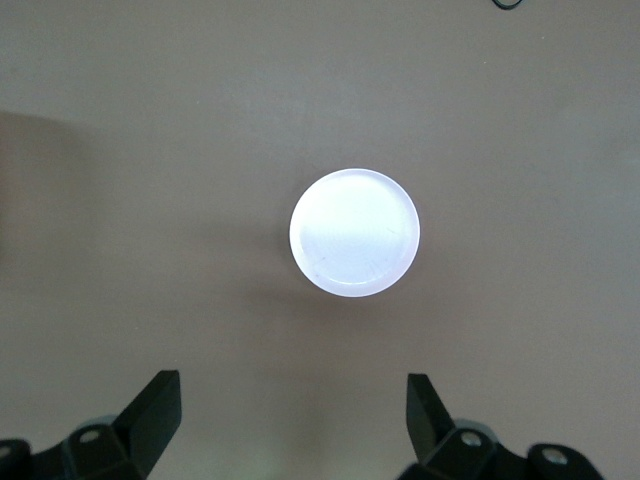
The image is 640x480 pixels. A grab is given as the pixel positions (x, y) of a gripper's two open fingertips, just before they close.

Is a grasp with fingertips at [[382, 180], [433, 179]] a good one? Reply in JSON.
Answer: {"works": false, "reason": "finger_hits_object"}

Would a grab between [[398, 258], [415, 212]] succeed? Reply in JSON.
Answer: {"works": false, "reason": "too_narrow"}

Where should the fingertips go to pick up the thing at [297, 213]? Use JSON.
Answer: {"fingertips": [[382, 236], [431, 235]]}

